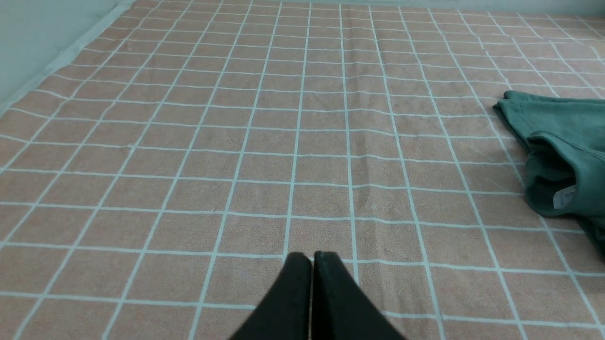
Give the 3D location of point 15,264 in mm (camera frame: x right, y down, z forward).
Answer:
(-193, 60, 286)

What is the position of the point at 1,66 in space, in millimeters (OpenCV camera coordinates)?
(-374, -135, 527)

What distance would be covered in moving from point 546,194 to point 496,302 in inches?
4.73

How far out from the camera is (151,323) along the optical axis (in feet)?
0.84

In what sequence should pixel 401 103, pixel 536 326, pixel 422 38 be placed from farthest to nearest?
1. pixel 422 38
2. pixel 401 103
3. pixel 536 326

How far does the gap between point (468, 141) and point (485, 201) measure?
0.09 meters

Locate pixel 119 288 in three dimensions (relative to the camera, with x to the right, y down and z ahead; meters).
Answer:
(-0.118, 0.072, 0.274)

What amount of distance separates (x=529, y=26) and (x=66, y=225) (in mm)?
678

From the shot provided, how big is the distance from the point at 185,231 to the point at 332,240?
0.11m

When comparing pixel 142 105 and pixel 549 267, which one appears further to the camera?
pixel 142 105

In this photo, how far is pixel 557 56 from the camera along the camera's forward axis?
0.57 m

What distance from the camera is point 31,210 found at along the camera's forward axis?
0.33 meters

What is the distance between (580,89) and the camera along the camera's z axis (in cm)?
49.8

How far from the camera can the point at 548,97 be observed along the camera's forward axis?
1.545ft

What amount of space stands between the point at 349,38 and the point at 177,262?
0.43 m

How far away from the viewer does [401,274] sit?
0.940ft

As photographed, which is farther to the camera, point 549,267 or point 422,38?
point 422,38

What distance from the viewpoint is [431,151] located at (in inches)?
15.58

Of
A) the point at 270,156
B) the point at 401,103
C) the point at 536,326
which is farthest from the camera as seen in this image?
the point at 401,103

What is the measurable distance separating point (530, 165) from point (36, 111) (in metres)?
0.46

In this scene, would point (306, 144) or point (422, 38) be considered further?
point (422, 38)

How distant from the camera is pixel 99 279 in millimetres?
279

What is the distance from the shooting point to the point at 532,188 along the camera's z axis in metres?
0.34
